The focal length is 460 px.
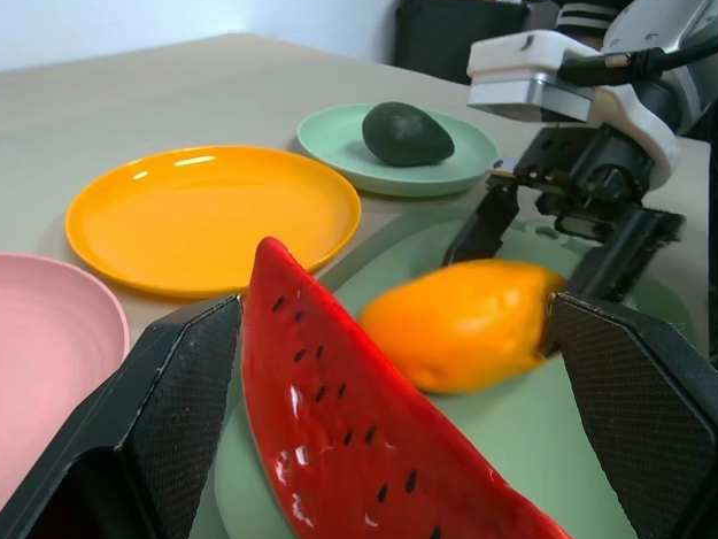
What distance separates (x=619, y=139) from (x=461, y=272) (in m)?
0.094

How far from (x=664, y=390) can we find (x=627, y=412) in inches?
0.41

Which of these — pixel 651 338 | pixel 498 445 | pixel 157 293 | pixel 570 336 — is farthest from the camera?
pixel 157 293

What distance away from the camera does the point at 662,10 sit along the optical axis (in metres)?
0.218

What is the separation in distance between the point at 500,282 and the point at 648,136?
0.303ft

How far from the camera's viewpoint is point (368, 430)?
13.6cm

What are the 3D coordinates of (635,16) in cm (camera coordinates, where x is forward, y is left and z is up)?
(22.8, -14.0, 12.8)

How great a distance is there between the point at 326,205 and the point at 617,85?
0.207 meters

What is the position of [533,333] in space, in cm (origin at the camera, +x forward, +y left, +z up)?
(19.9, -7.7, -2.8)

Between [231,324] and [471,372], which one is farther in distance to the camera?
[471,372]

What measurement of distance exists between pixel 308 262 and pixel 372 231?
6.6 cm

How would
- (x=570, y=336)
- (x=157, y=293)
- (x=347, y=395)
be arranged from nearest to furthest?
1. (x=570, y=336)
2. (x=347, y=395)
3. (x=157, y=293)

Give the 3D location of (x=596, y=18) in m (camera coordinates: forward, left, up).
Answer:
(0.291, -0.154, 0.163)

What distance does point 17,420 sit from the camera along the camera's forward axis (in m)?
0.188

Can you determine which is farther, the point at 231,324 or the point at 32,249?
the point at 32,249

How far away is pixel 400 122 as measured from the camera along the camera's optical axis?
394mm

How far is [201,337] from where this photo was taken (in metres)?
0.079

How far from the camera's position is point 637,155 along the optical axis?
0.683 ft

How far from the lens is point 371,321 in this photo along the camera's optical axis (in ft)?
0.695

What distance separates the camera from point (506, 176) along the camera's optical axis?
0.250 meters

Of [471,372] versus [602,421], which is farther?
[471,372]

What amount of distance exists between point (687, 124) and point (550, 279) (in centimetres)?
10.9

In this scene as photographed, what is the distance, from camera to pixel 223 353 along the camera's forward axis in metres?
0.090
